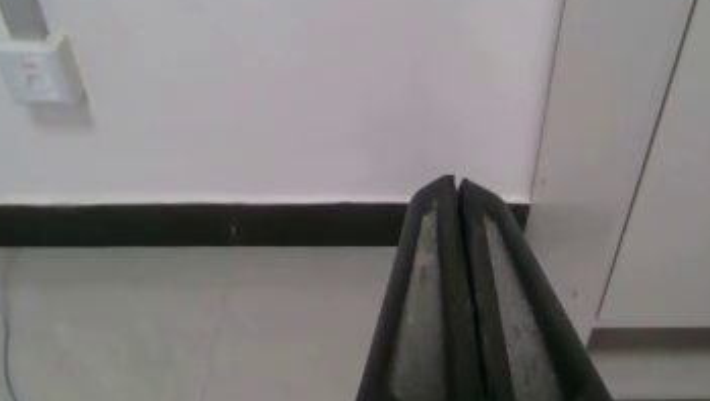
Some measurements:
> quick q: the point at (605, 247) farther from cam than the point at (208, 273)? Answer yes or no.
no
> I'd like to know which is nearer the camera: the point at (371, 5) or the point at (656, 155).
the point at (656, 155)
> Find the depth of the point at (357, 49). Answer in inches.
about 32.3 inches
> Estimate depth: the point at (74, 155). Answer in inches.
about 35.6 inches
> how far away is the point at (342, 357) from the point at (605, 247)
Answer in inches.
about 14.8 inches
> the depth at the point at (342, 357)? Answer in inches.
about 33.7 inches
